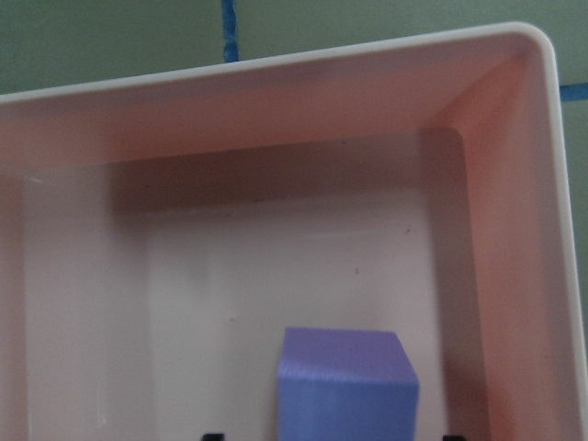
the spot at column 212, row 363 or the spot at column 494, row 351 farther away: the spot at column 212, row 363
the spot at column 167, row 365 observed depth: 27.9 cm
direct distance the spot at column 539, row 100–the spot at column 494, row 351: 13.5 cm
